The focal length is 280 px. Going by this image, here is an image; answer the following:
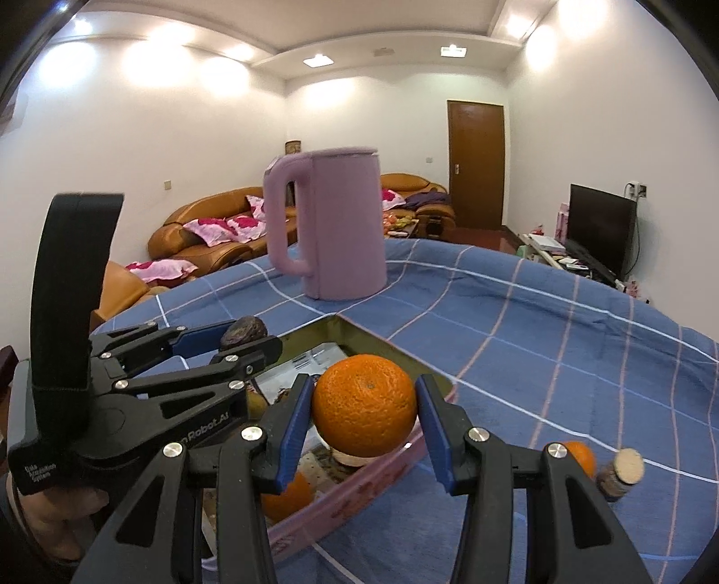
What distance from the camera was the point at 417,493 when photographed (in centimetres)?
15.1

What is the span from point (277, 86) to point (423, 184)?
116.28 inches

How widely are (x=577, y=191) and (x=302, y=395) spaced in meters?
2.13

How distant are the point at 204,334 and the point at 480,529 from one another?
187 mm

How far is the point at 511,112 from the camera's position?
2844mm

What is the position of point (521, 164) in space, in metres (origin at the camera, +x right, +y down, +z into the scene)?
(2.124, -1.933, 2.875)

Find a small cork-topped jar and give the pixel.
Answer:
[623, 476]

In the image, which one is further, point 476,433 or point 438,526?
point 438,526

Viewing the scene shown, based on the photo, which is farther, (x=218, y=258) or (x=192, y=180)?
(x=192, y=180)

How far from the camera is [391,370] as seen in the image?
0.374 ft

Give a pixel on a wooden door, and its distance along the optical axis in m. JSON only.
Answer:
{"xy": [477, 162], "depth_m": 3.497}

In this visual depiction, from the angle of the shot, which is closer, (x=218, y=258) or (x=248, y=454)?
(x=248, y=454)

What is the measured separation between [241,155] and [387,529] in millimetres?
3910

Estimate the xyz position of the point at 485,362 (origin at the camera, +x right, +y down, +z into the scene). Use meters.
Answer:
(0.126, 0.055, 0.261)

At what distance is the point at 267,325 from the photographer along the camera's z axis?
13.49 inches

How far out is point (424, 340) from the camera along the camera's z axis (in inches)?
11.84

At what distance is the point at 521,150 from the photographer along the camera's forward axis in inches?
110.60

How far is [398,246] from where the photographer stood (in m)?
0.47

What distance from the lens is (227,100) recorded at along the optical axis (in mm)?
2442
